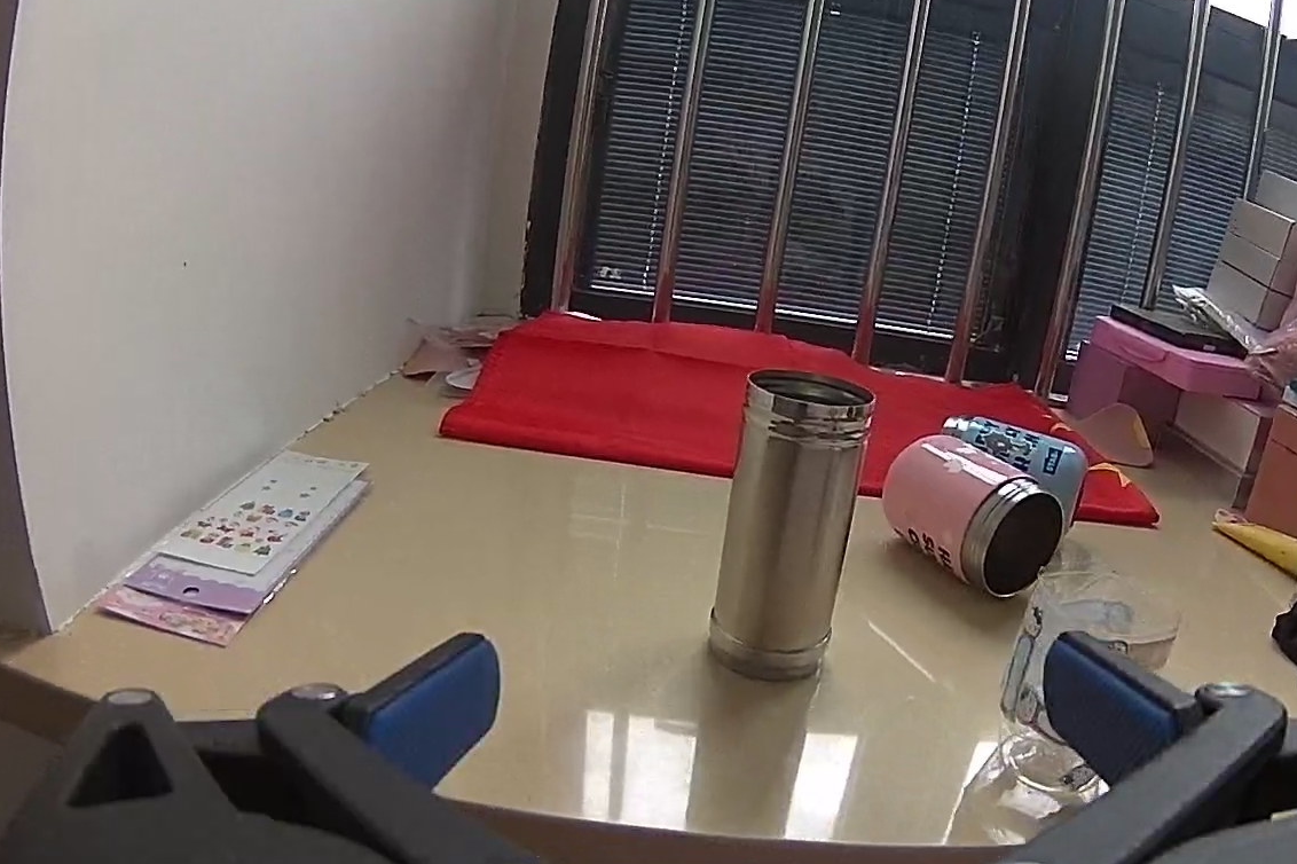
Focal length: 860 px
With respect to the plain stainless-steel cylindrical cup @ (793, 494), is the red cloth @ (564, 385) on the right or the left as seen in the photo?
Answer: left
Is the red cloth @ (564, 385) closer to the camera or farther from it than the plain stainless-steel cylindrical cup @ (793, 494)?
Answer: farther
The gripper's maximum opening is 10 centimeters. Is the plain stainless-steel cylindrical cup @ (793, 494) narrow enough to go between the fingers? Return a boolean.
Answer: True
